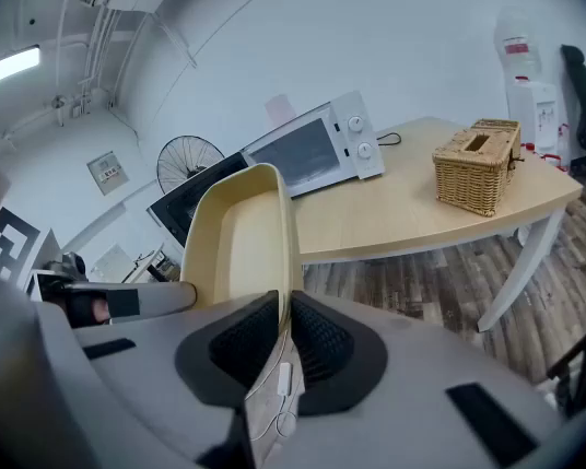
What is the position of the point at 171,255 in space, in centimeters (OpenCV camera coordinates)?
(-198.5, 38.5, 233.8)

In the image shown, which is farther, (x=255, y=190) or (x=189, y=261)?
(x=255, y=190)

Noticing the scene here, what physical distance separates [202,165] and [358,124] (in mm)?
1325

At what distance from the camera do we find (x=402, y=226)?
11.64 inches

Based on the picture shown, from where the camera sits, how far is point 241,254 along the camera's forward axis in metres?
0.177

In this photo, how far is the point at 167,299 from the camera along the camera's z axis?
4.28 inches

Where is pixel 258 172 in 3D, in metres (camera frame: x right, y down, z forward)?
(-0.037, -0.067, 0.166)

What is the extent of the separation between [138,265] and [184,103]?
1.723 m

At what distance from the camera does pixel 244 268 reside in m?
0.169

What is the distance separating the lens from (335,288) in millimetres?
1172

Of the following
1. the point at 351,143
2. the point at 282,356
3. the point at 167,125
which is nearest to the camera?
the point at 351,143

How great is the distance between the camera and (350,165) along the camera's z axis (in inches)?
19.21

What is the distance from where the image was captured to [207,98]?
1.143 metres

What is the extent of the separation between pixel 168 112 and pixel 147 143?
2.929ft

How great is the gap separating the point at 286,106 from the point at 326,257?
486 millimetres

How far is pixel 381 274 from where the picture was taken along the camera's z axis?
3.502ft

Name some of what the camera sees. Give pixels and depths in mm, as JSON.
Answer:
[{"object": "container", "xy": [234, 239], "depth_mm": 186}]

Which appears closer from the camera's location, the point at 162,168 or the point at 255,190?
the point at 255,190
